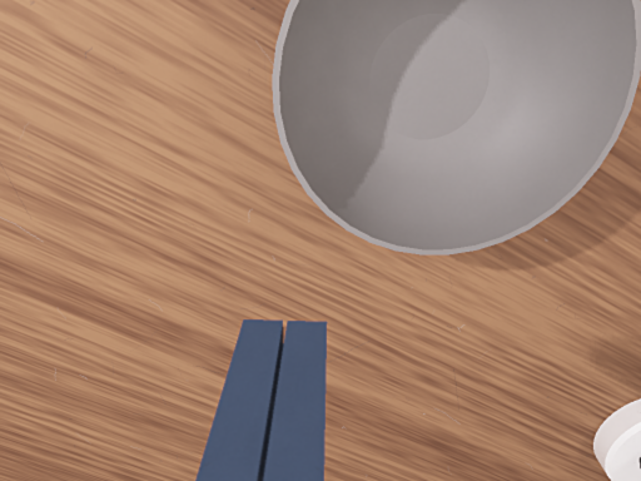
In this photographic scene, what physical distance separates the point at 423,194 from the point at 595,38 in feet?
0.348

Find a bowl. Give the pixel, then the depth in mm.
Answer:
(451, 112), 253 mm

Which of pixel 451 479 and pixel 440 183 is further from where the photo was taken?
pixel 451 479

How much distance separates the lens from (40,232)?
11.37 inches

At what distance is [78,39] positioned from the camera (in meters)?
0.240

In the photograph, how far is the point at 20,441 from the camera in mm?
371

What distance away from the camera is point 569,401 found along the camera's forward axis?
1.158 feet

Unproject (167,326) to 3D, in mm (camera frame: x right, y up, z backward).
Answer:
(-107, -60, -321)

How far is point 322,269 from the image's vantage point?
301mm

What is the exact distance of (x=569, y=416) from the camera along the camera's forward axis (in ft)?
1.181

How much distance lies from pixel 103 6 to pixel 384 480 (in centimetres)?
39.7

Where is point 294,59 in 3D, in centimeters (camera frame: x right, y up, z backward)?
(-1.2, 8.2, -20.8)

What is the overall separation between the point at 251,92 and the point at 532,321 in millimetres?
241

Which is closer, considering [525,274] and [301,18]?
[301,18]

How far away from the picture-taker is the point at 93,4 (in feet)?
0.764

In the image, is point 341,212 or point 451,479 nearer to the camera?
point 341,212

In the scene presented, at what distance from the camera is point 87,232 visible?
28.9cm

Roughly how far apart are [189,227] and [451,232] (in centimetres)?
15.8
